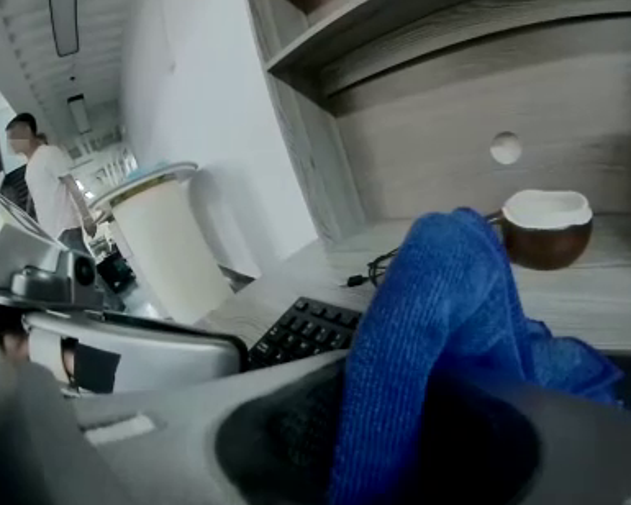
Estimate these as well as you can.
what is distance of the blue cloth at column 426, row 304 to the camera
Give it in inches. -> 2.8 inches
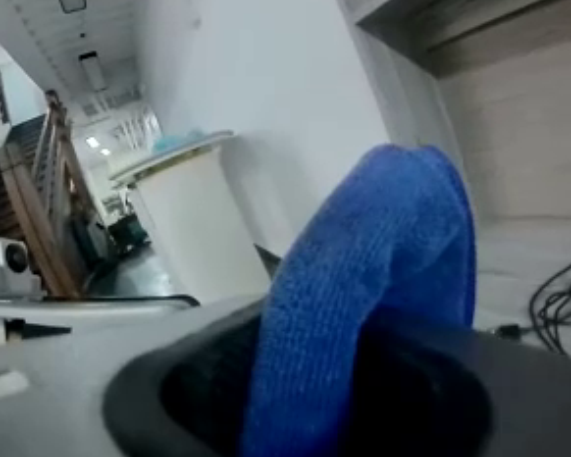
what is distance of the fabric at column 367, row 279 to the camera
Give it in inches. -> 3.2 inches
